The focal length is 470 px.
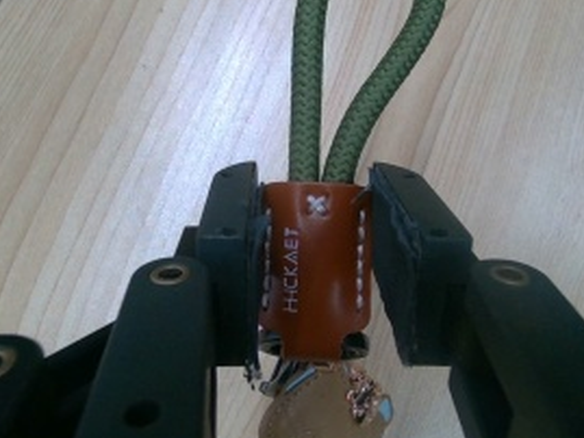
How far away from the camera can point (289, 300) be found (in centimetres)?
9.2

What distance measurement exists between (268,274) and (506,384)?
0.153 ft

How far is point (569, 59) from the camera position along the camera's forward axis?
0.635 ft

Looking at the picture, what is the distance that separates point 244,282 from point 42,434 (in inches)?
1.38

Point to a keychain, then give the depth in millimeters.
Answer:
(313, 276), 91 millimeters

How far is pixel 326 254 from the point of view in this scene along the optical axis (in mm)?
91

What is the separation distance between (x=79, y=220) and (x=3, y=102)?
60 millimetres

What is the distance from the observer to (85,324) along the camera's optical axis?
0.17m

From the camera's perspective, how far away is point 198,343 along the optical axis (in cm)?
6.1

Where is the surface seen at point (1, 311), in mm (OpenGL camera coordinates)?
(-109, -34, -174)

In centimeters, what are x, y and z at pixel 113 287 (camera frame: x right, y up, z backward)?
(-6.7, -2.6, -17.5)

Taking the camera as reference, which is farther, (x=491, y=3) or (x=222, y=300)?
(x=491, y=3)

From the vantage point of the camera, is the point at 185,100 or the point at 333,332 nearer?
the point at 333,332

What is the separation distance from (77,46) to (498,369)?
197 mm

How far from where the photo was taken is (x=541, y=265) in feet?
0.58

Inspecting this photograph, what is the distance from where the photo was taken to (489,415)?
69 millimetres

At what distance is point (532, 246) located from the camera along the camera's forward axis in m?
0.18

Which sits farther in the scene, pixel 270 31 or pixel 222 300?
pixel 270 31
